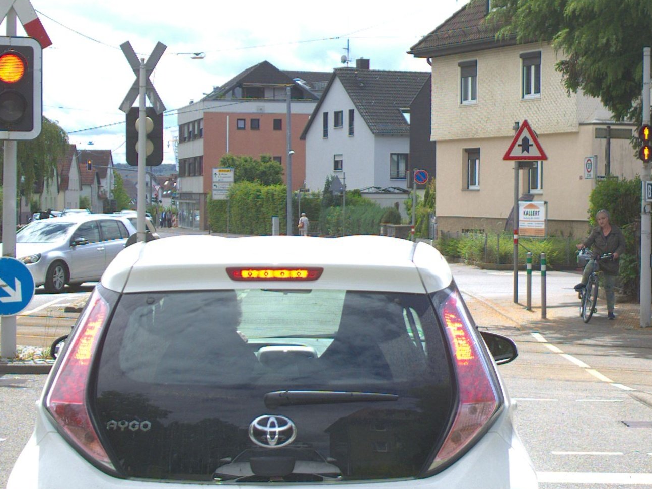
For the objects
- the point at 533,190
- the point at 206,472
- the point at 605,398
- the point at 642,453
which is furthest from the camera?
the point at 533,190

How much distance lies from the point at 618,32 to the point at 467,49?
3053cm

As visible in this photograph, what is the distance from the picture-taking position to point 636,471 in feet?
36.5

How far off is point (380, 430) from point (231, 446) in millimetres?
436

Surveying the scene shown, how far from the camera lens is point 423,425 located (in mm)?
4984

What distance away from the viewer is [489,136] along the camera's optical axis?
55839 millimetres

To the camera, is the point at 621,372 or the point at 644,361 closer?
the point at 621,372

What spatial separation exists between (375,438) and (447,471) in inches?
9.1

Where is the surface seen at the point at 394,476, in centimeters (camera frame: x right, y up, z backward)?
(19, -66, -491)

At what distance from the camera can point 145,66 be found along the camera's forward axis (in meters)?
29.7

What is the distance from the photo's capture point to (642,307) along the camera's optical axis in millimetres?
28062

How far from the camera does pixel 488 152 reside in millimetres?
56480

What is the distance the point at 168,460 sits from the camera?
16.3ft

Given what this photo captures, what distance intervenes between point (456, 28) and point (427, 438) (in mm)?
53561

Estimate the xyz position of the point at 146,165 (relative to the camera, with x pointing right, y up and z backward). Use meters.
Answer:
(-3.12, 1.37, -30.05)

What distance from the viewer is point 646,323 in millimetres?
25663

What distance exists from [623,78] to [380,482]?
21615 millimetres

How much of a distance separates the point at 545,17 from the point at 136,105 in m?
7.36

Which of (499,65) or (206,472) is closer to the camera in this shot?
(206,472)

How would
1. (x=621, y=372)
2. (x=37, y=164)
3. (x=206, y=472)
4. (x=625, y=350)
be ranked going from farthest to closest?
(x=37, y=164)
(x=625, y=350)
(x=621, y=372)
(x=206, y=472)

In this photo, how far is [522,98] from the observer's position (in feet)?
177

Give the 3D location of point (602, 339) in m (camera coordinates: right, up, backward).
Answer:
(3.83, -1.30, -23.82)
